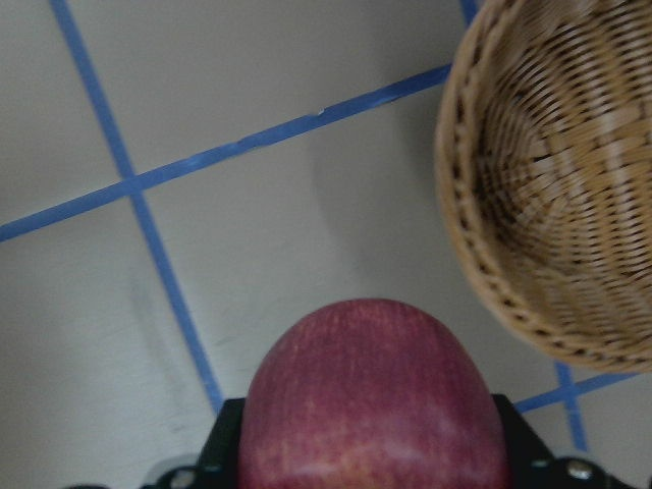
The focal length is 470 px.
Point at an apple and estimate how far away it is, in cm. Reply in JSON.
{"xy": [368, 397], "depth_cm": 11.5}
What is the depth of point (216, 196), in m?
0.30
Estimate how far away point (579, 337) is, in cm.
25.2
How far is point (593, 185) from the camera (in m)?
0.29
